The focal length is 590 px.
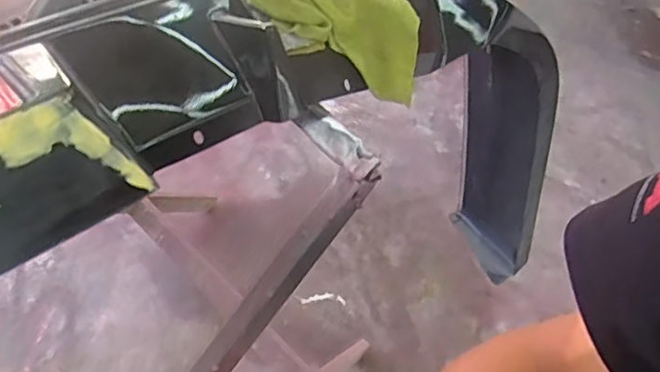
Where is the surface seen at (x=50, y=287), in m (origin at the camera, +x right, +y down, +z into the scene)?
(-0.720, 0.259, 1.504)

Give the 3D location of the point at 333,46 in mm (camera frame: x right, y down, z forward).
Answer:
(4, -162, 672)

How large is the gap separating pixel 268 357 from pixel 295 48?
75.7 centimetres

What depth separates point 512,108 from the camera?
1163 mm

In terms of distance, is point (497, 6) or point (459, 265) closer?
point (497, 6)

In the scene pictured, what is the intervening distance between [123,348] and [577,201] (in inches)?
56.53

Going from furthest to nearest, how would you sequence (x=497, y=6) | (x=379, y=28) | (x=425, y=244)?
(x=425, y=244) → (x=497, y=6) → (x=379, y=28)

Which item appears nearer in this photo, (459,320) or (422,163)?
(459,320)

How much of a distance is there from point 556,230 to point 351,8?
1306mm

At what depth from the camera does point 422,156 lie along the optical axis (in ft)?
6.283

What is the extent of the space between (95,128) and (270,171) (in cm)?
131.6

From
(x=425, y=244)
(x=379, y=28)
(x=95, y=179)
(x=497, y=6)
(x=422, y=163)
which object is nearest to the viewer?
(x=95, y=179)

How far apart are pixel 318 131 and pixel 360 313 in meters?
1.022

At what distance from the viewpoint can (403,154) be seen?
1.914m

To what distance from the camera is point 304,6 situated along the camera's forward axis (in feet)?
2.084

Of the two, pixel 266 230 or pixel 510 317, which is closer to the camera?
pixel 510 317

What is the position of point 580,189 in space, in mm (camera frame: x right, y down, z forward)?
(831, 8, 1990)

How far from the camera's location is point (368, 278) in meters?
1.615

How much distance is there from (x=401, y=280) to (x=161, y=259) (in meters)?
0.646

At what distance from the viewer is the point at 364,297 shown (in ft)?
5.246

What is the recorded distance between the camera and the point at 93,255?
157.6cm

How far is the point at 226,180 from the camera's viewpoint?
5.714ft

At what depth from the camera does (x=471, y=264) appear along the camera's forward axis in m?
1.631
